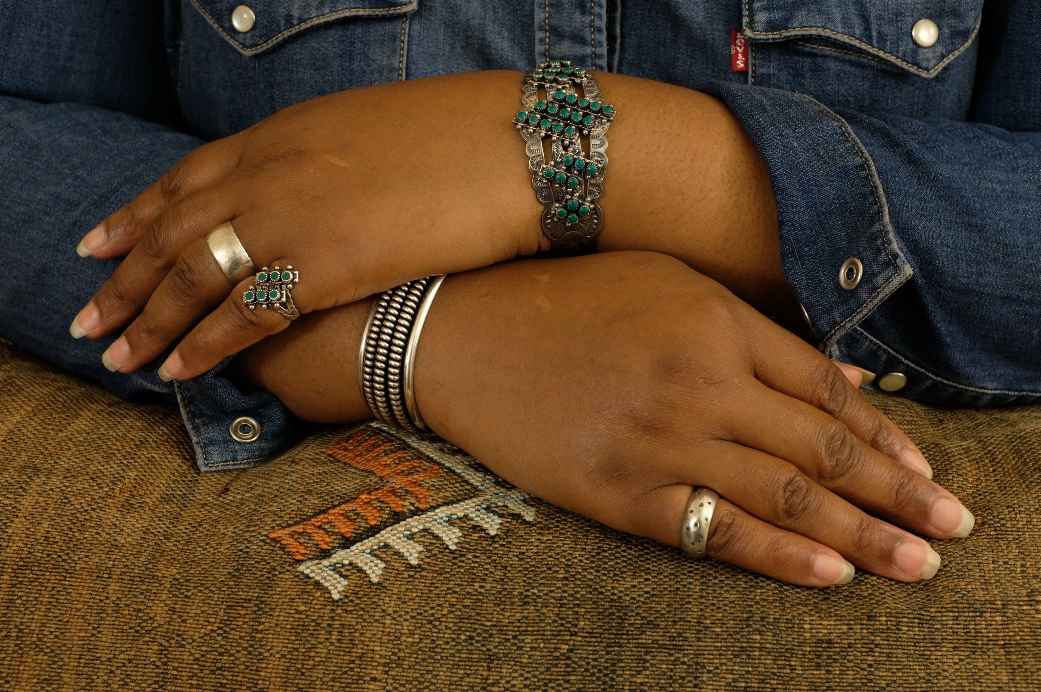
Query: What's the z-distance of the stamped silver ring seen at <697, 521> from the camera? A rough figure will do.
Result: 31cm
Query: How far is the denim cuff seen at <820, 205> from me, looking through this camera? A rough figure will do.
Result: 35cm
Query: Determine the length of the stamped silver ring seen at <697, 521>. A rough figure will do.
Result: 2cm
